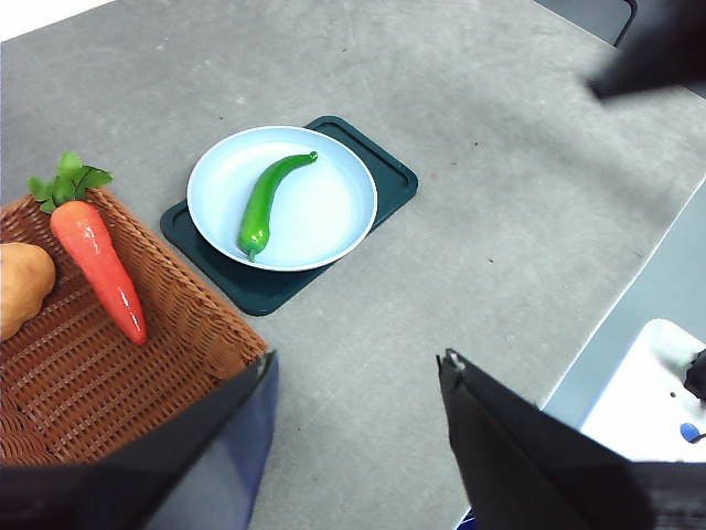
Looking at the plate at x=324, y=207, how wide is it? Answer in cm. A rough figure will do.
Roughly 20 centimetres

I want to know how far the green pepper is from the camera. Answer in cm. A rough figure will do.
Roughly 50 centimetres

